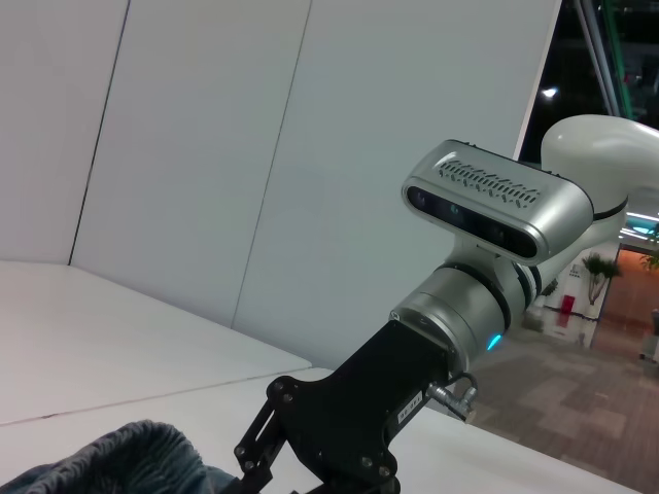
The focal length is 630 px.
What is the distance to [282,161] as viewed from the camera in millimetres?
1030

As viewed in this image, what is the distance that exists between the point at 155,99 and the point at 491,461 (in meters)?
0.846

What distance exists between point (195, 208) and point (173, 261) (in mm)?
105

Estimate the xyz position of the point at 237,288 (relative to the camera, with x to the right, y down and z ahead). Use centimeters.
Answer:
(-14.4, 6.5, 105.6)

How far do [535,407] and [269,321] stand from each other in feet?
10.011

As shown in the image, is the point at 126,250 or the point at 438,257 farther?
the point at 126,250

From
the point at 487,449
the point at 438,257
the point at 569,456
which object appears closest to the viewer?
the point at 487,449

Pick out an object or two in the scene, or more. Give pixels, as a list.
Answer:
- shorts [125,457]

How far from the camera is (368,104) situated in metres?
0.964

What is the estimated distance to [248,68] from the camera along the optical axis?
107.2cm

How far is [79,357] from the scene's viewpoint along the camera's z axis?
0.713 m

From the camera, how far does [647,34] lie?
4.170 meters

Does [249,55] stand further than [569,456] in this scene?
No

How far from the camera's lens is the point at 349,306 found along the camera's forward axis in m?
0.956

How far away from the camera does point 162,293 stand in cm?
113.2

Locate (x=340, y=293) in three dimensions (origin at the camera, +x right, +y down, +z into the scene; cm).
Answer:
(2.7, 6.7, 96.4)

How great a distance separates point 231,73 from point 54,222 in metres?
0.441

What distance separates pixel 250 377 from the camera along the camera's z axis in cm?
79.7
